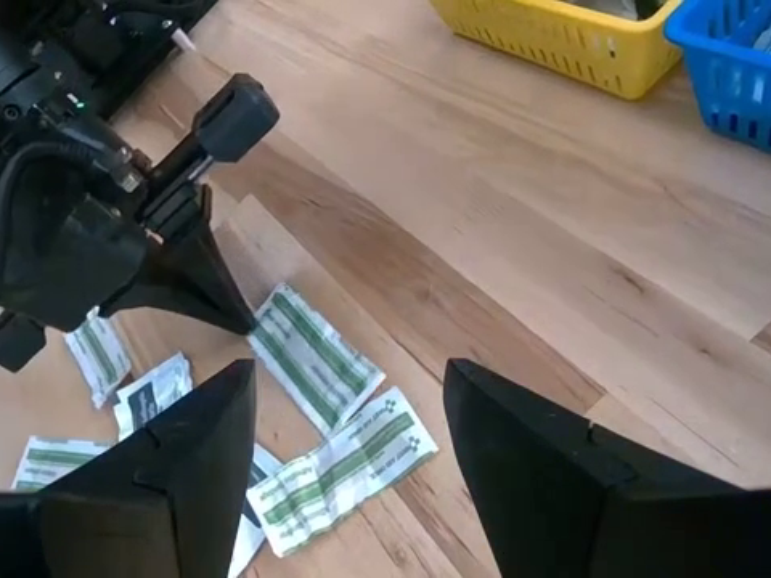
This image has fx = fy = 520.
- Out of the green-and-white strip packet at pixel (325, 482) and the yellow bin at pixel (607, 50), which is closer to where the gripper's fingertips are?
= green-and-white strip packet
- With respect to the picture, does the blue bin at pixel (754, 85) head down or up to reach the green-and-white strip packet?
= down
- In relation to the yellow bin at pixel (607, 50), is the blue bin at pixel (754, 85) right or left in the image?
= right
